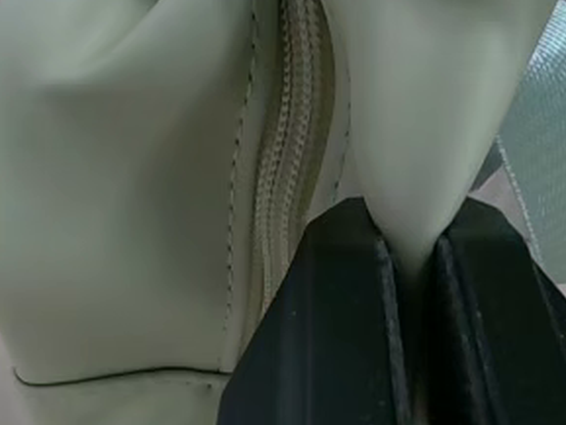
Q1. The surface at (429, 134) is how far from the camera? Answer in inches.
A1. 3.1 inches.

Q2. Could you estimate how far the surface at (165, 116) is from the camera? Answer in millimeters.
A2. 105 millimeters.

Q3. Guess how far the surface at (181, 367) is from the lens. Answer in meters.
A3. 0.129 meters.

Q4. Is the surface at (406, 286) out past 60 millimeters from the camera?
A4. Yes.

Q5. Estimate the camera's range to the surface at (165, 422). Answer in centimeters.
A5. 13.8 centimeters.

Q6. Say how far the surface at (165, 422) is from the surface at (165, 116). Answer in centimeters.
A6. 6.0 centimeters.

